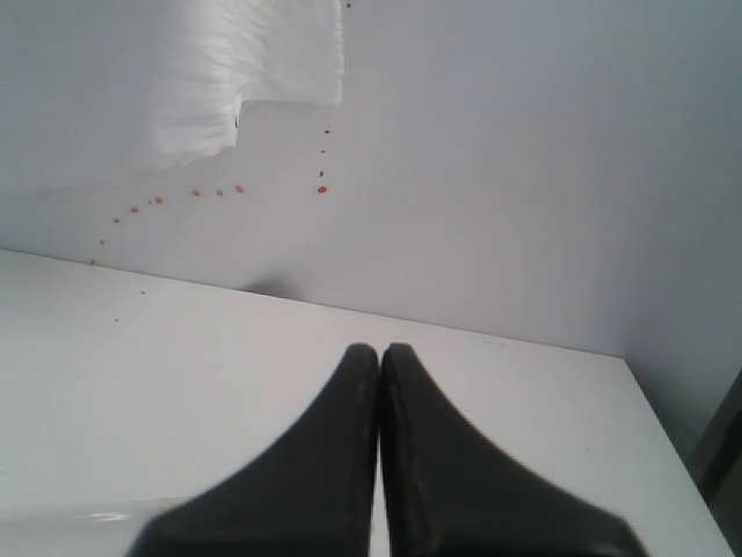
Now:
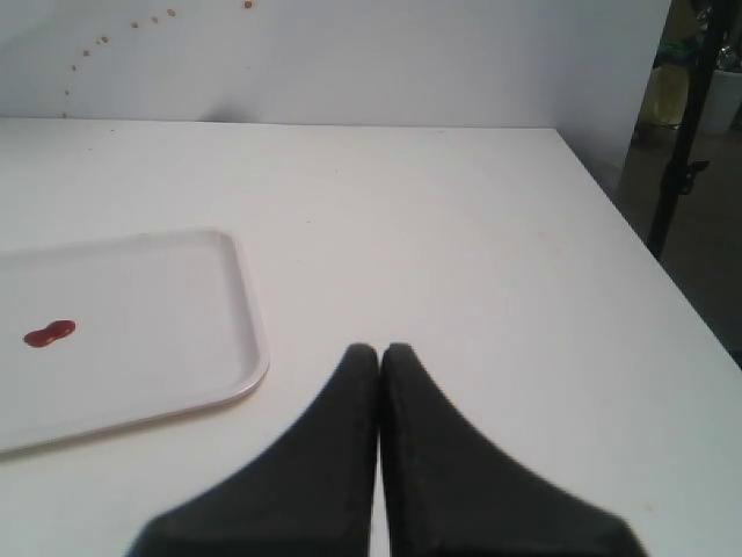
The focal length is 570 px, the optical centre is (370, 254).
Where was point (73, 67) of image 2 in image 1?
[116, 220]
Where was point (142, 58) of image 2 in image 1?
[194, 223]
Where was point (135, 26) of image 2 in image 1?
[195, 193]
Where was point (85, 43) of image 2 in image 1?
[135, 201]
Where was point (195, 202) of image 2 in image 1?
[229, 432]
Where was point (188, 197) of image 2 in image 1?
[221, 422]
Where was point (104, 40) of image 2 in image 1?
[158, 200]
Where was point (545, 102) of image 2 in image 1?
[620, 334]
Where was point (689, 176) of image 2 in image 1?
out of view
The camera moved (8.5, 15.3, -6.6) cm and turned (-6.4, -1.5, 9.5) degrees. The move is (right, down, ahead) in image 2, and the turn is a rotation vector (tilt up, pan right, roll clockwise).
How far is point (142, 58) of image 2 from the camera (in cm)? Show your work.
Same point in image 1: (194, 223)
Lens distortion: small
With the camera's turn undone = (194, 223) rotated by (6.4, 1.5, -9.5) degrees = (201, 188)
Disparity in y = 188 - 58 = 130 px
Pixels from centre = 188 - 254 = -66 px
Depth = (focal length * move down - pixels from centre * move ahead) / disparity = (570 * 15.3 - (-66) * (-6.6)) / 130 = (8721 - 435.6) / 130 = 8285.4 / 130 = 63.7 cm
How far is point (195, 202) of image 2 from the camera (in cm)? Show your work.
Same point in image 1: (229, 432)
Lens distortion: small
With the camera's turn undone = (229, 432) rotated by (6.4, 1.5, -9.5) degrees = (274, 382)
Disparity in y = 382 - 202 = 180 px
Pixels from centre = 382 - 254 = 128 px
Depth = (focal length * move down - pixels from centre * move ahead) / disparity = (570 * 15.3 - 128 * (-6.6)) / 180 = (8721 - (-844.8)) / 180 = 9565.8 / 180 = 53.1 cm
